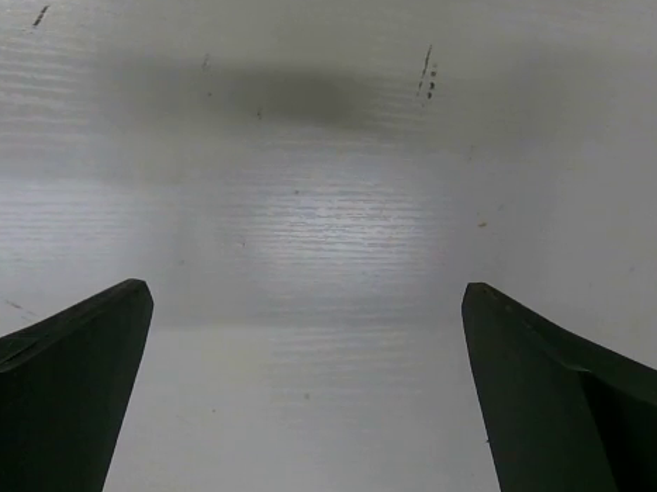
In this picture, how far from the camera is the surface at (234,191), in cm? Approximately 18.4 cm.
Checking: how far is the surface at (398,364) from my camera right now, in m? Approximately 0.237 m.
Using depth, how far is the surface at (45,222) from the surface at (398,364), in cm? Approximately 14.7 cm.
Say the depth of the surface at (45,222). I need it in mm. Approximately 176 mm.
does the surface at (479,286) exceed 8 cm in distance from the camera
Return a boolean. True
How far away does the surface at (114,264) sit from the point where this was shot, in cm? Approximately 18.8 cm.
